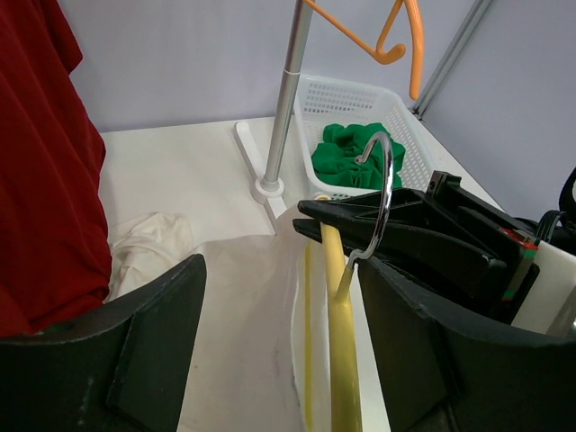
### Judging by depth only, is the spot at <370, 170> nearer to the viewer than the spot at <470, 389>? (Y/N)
N

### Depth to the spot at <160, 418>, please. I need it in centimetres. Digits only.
9.5

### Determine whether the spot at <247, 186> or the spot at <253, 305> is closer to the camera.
spot at <253, 305>

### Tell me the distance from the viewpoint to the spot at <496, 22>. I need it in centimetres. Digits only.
80.9

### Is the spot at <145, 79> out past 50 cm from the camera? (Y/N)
Y

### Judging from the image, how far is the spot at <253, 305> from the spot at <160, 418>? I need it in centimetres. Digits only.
42.6

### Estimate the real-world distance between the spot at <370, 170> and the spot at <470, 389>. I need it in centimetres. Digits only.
57.0

